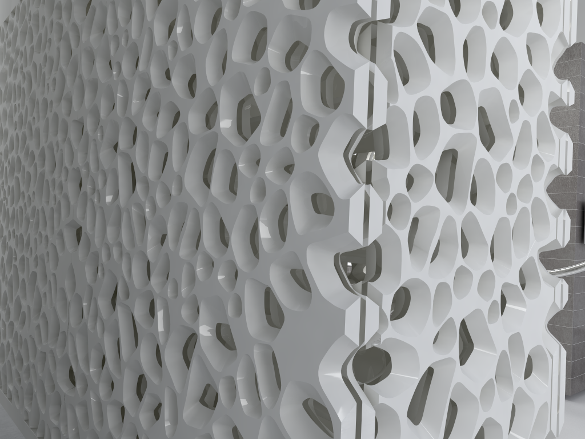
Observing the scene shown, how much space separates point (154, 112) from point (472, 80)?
4.07 ft

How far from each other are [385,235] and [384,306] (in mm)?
180

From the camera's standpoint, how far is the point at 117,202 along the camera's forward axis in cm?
225

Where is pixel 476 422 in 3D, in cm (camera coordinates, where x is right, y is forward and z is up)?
(56, 155, -62)

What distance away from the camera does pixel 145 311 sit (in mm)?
2076

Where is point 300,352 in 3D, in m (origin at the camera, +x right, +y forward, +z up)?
(0.02, 1.29, -0.34)

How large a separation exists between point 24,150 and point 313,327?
10.4ft

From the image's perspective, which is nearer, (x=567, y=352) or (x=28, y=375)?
(x=28, y=375)

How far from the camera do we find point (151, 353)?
201 centimetres

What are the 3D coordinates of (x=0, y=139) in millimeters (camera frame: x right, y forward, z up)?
(-2504, 4342, 688)

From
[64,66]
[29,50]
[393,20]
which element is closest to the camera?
[393,20]

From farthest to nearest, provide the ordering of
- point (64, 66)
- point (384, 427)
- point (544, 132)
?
1. point (64, 66)
2. point (544, 132)
3. point (384, 427)

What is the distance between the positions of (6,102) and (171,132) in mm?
3046

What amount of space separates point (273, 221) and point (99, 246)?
131 cm

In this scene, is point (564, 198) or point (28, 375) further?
point (564, 198)

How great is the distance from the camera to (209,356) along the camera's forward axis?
1625 mm

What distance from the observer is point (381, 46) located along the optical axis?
1.29 m

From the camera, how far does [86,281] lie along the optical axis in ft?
8.26

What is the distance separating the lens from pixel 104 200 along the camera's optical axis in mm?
2370

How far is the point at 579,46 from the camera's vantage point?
403 centimetres

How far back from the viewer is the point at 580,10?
18.7 ft

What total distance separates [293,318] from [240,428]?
418mm

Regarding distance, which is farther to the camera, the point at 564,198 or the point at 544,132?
the point at 564,198
